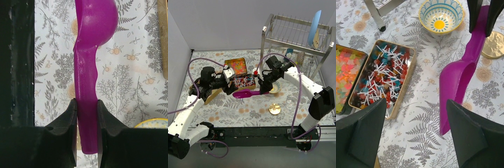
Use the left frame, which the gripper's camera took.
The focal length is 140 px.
Guess how far the purple scoop located at x=95, y=21 is from the lens.
Answer: 126 mm
Tell me which of the spot at pixel x=38, y=19 and the spot at pixel x=49, y=160 sits nearer to the lens.
Answer: the spot at pixel x=49, y=160
Tell me how far it is between the spot at pixel x=146, y=136 and the purple scoop located at x=95, y=21.
Answer: 116 mm
